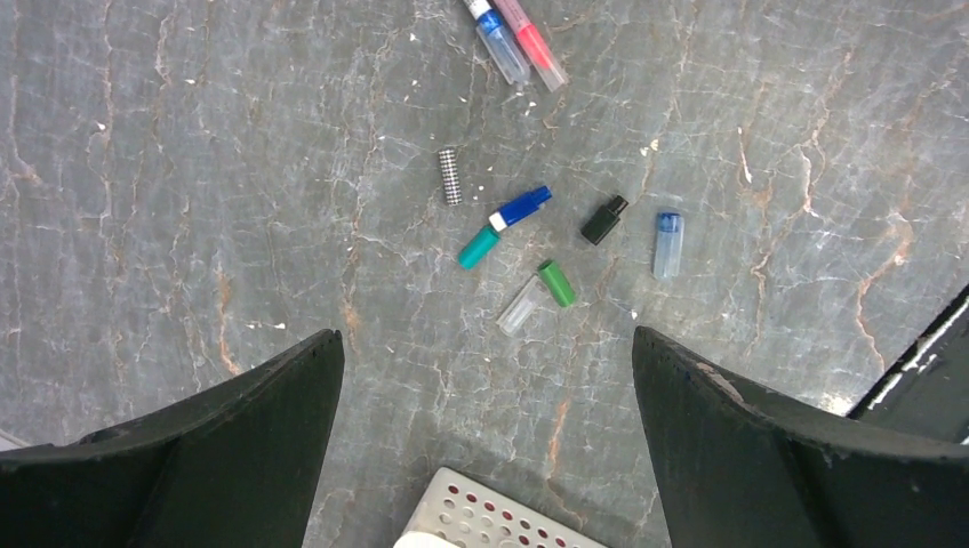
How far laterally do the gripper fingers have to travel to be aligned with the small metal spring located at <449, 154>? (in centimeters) 2.4cm left
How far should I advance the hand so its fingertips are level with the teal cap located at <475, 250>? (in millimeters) 138mm
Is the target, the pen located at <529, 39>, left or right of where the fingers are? right
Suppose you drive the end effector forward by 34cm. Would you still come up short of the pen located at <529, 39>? no
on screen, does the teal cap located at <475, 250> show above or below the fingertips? above
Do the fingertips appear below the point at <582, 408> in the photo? no
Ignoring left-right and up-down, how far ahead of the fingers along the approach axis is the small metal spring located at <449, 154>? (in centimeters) 17.5cm
